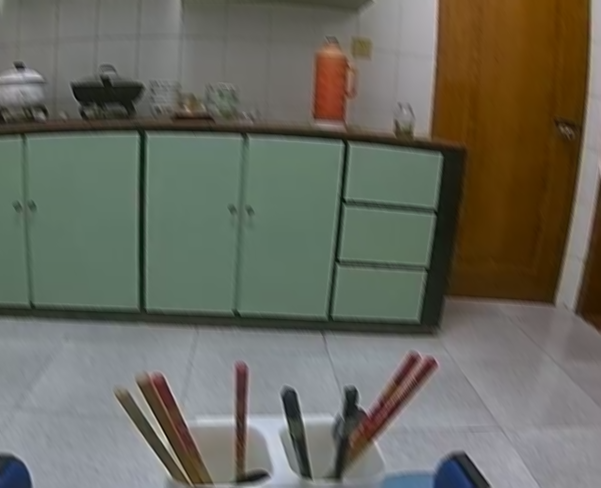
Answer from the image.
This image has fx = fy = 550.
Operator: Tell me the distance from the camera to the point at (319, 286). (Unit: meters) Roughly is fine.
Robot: 2.1
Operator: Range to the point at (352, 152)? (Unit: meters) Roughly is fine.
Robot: 2.0
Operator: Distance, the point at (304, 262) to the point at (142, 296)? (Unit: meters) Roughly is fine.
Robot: 0.6
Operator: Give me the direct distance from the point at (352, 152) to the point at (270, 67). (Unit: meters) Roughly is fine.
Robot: 0.7
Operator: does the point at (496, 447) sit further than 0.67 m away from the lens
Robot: Yes
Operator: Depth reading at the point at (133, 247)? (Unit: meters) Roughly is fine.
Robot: 2.0
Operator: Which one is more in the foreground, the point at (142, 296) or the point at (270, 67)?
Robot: point at (142, 296)
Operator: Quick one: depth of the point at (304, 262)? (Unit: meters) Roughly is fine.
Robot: 2.1
